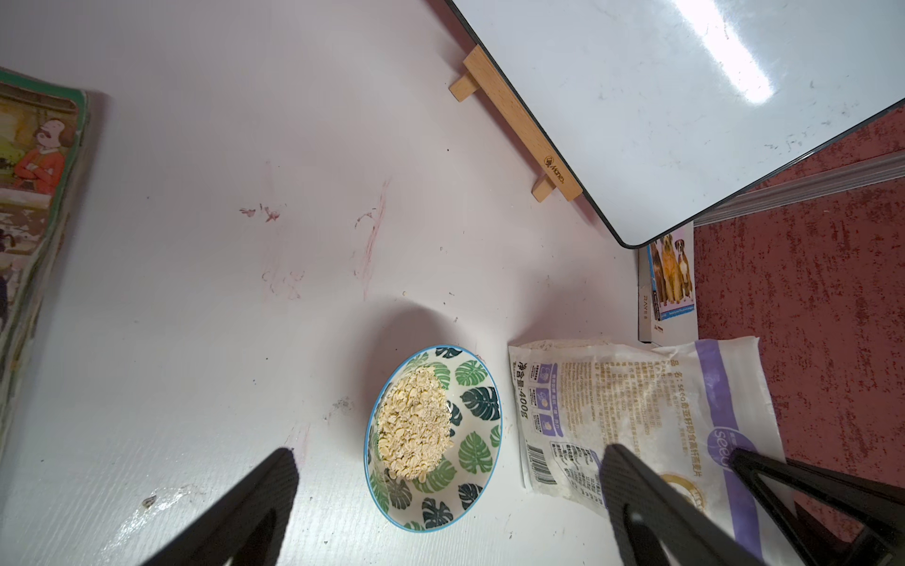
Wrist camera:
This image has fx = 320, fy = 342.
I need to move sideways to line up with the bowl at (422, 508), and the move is 1.9 centimetres to the left.
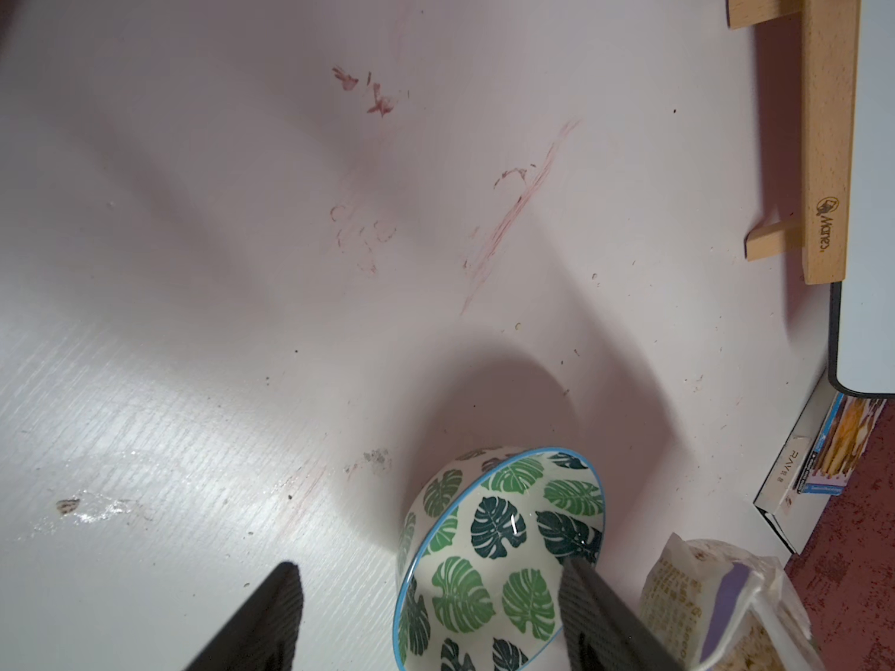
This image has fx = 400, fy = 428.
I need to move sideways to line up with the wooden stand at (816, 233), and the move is 25.6 centimetres to the right.
